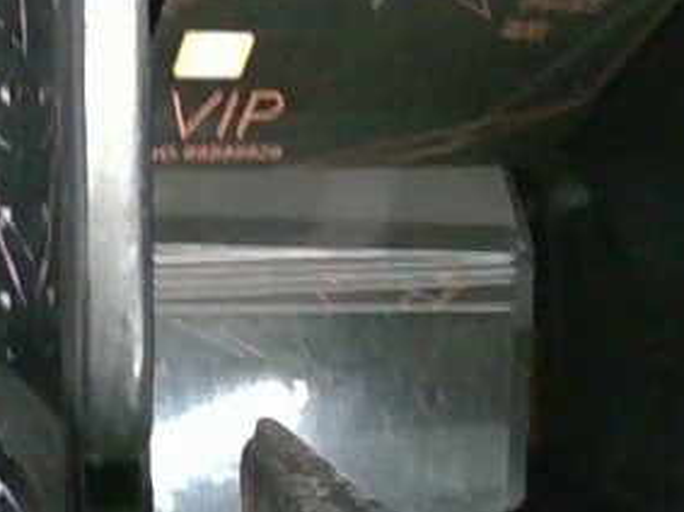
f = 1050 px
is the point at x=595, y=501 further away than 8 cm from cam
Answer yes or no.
yes
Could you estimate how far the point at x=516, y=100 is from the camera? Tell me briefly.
The point at x=516, y=100 sits 19 cm from the camera.
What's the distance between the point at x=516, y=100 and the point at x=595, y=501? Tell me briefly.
Measured point to point, the point at x=516, y=100 and the point at x=595, y=501 are 7 cm apart.
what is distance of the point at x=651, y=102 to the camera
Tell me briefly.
The range from the camera to the point at x=651, y=102 is 19 cm.
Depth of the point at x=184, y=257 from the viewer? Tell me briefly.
From the lens, the point at x=184, y=257 is about 18 cm away.
